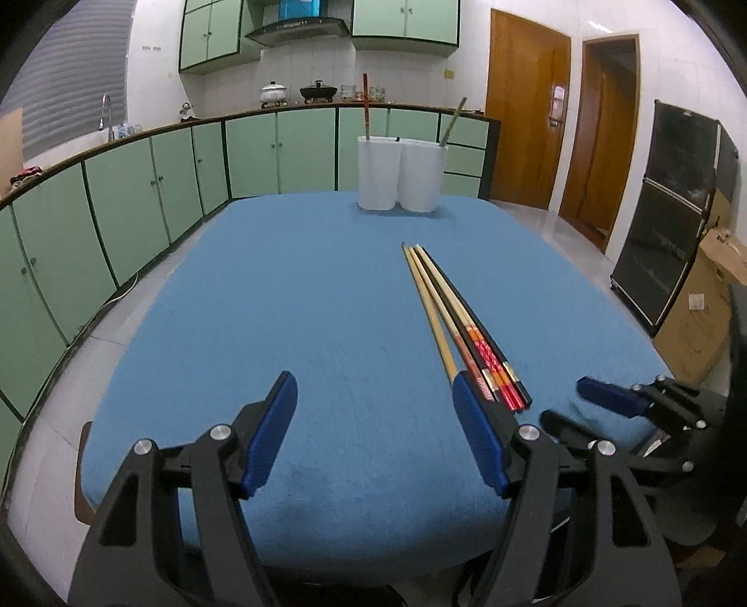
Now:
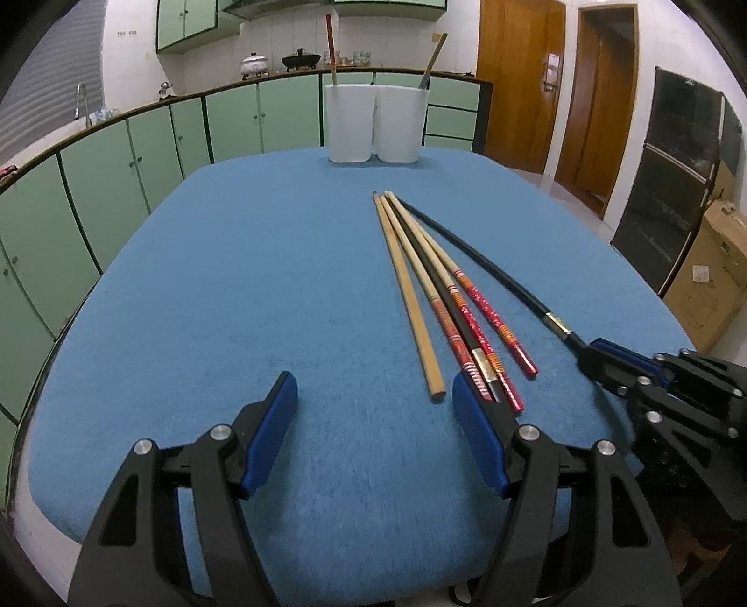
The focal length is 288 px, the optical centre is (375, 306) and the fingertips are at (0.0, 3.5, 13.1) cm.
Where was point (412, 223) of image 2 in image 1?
[439, 276]
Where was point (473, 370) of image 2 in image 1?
[482, 383]
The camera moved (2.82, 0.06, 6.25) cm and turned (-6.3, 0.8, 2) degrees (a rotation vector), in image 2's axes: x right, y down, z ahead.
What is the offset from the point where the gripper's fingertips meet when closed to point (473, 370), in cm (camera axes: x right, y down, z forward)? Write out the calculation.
Same point in image 1: (482, 383)
Lens distortion: too large to triangulate
Estimated depth ≈ 13.2 cm
Right of the camera ≈ 4.8 cm
Down from the camera ≈ 3.1 cm
Offset = (right, down, depth) − fingertips = (4.8, 3.1, 13.2) − (0.0, 3.5, 13.1) = (4.8, -0.4, 0.1) cm
Between the fingers? maybe
